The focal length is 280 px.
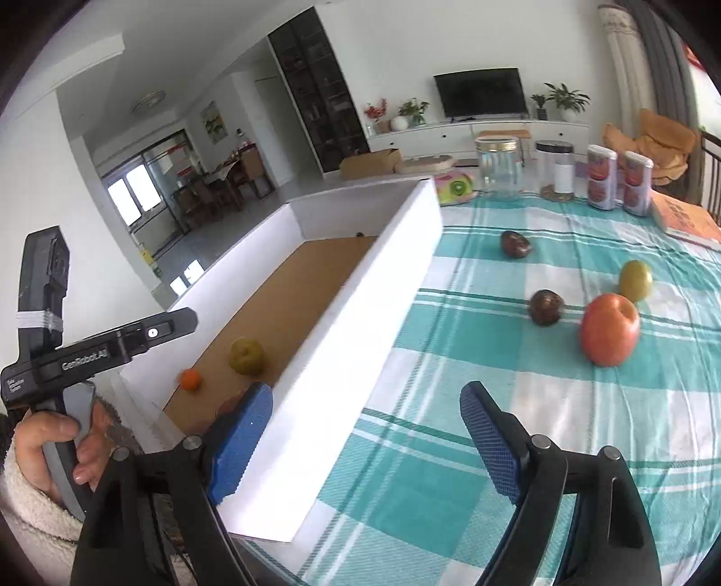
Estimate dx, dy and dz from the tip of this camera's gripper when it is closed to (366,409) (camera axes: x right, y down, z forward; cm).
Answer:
(0.1, 5.0, 10.4)

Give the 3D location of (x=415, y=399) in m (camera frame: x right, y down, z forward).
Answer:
(0.043, 0.076, 0.225)

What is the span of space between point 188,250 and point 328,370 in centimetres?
384.0

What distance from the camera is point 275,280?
467mm

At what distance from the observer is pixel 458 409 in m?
0.205

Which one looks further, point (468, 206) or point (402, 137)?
point (402, 137)

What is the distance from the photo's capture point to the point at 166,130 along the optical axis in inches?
130.82

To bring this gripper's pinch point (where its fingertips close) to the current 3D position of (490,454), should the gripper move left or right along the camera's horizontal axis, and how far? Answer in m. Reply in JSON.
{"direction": "right", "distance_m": 0.041}

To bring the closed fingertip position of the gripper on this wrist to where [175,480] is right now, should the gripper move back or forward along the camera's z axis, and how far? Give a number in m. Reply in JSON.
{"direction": "back", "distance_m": 0.078}

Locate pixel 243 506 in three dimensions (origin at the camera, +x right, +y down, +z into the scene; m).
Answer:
(-0.070, 0.113, 0.119)

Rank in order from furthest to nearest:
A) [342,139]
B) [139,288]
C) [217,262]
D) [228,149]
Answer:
[228,149], [342,139], [139,288], [217,262]

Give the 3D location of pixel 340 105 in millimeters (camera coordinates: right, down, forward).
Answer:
(-264, -2304, 2492)

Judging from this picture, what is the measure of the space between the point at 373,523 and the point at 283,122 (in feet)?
16.109

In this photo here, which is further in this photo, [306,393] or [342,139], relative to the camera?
[342,139]

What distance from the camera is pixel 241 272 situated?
440mm

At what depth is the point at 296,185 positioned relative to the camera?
3526mm

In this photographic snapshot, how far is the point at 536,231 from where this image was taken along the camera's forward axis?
0.344m

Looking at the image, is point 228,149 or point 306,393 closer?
point 306,393

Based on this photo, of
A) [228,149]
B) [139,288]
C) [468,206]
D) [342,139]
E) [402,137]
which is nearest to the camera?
[468,206]

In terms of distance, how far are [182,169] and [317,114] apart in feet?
10.049

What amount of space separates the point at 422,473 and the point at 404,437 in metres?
0.035

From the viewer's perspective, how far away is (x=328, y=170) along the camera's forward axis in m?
3.170

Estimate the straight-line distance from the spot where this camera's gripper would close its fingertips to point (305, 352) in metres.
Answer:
0.064

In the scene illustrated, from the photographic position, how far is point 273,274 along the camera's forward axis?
1.602 ft

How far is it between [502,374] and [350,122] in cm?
325.6

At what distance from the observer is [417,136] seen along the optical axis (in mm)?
2380

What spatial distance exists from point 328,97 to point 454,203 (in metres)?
3.045
